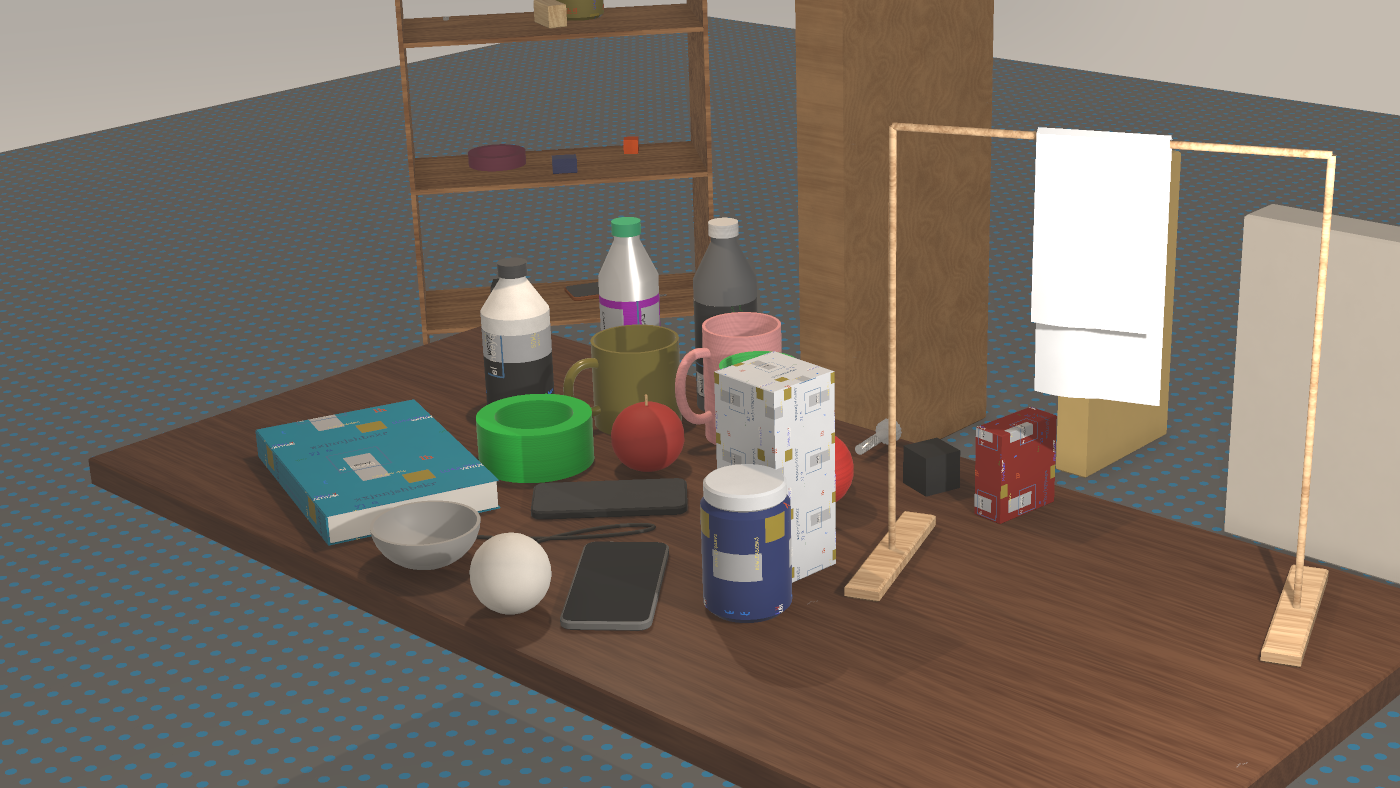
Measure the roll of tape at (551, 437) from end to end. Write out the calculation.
Real size ≈ 10.9 cm
Edges: (477, 441), (592, 435)
Size in pixels = √((592 − 477)² + (441 − 435)²) = 115 px
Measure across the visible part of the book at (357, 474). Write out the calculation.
Real size ≈ 17.5 cm
Edges: (284, 489), (469, 452)
Size in pixels = √((469 − 284)² + (489 − 452)²) = 189 px
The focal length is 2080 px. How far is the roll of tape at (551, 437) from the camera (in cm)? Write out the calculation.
Depth = focal length × real size ÷ size in pixels = 2080 × 10.9 ÷ 115 = 197.1 cm
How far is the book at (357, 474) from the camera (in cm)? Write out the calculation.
Depth = focal length × real size ÷ size in pixels = 2080 × 17.5 ÷ 189 = 192.6 cm
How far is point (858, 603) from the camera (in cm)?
170.6
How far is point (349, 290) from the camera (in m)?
4.848
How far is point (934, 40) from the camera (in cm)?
358.3
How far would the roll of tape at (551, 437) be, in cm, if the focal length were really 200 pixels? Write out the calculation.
Depth = focal length × real size ÷ size in pixels = 200 × 10.9 ÷ 115 = 19.0 cm
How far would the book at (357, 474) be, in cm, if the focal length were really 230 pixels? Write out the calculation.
Depth = focal length × real size ÷ size in pixels = 230 × 17.5 ÷ 189 = 21.3 cm
